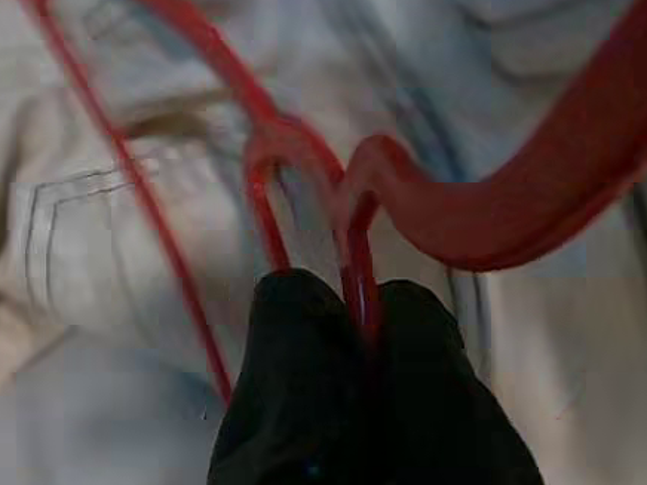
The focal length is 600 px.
Determine the distance from the spot at (x=362, y=200) to the curved hook at (x=598, y=152). Report lengths in cm. Reply in plain English.
The estimated distance from the curved hook at (x=598, y=152) to the spot at (x=362, y=200) is 2.9 cm.
How far back from the lens is the spot at (x=595, y=177) (cm)? Reply in plain English.
The estimated depth of the spot at (x=595, y=177) from the camera is 6.5 cm.
Camera-to-curved hook at (x=598, y=152) range (cm)? Reply in plain English.
The curved hook at (x=598, y=152) sits 6.6 cm from the camera.
Depth to the spot at (x=635, y=171), please. Report lengths in cm. Reply in plain English.
The spot at (x=635, y=171) sits 6.4 cm from the camera.
